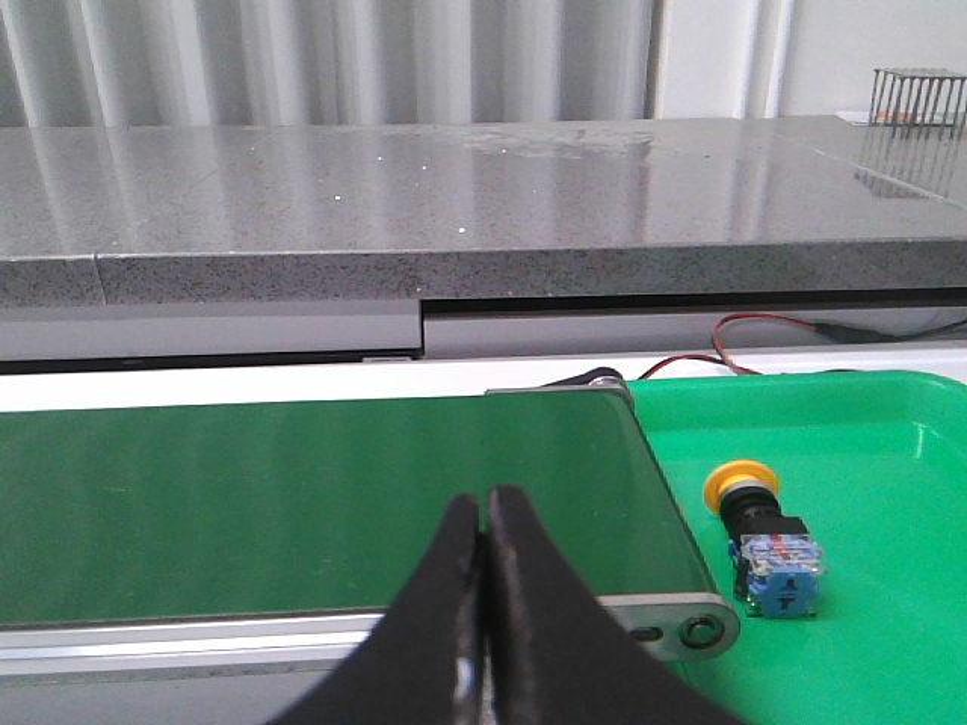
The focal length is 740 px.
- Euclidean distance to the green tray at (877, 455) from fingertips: 41.7 centimetres
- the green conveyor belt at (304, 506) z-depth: 31.3 centimetres
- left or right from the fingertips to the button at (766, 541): Right
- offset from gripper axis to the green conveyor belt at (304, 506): 7.8 centimetres to the left / 10.3 centimetres down
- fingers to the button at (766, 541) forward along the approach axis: 19.3 centimetres
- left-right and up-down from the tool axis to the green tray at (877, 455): 23.7 centimetres to the right / 15.2 centimetres down
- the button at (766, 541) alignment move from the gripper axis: 12.7 centimetres to the right / 13.4 centimetres down
